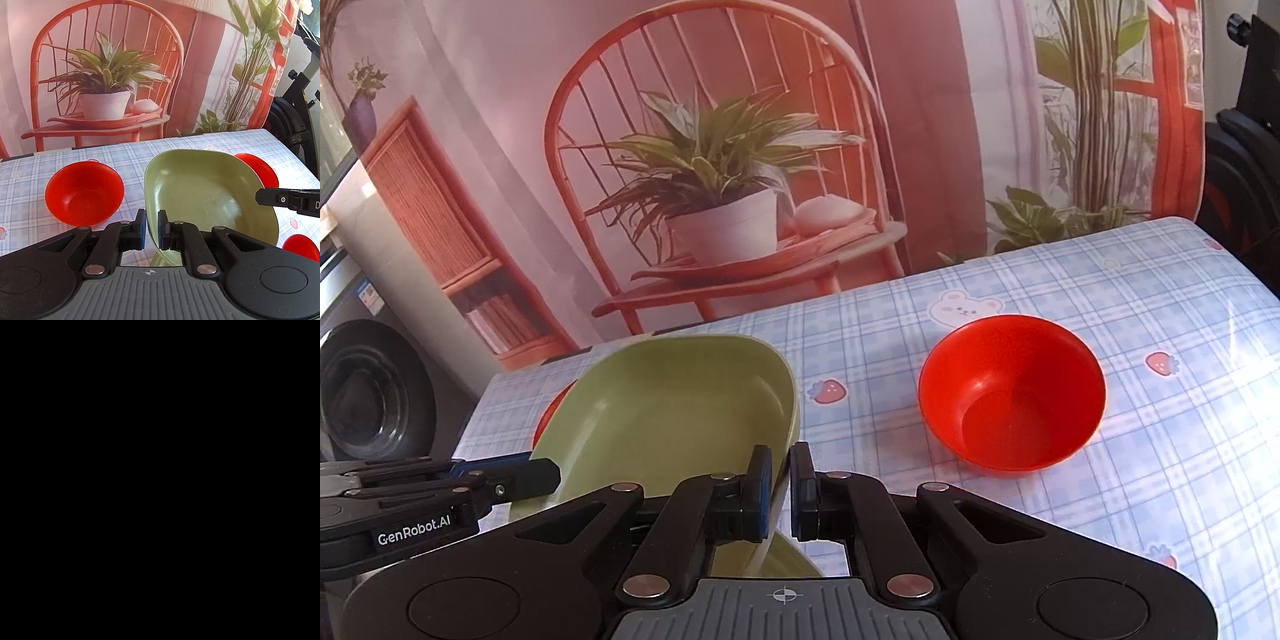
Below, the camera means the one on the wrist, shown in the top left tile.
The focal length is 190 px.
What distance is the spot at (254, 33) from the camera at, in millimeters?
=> Maybe 454 millimeters.
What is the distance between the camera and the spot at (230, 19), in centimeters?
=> That's 40 centimeters.
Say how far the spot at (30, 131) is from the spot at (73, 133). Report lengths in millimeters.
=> They're about 128 millimeters apart.
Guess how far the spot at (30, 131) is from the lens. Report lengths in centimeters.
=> I'd say 42 centimeters.
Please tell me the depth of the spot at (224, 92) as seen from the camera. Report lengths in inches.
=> Roughly 24 inches.
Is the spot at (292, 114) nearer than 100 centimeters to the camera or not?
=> Yes
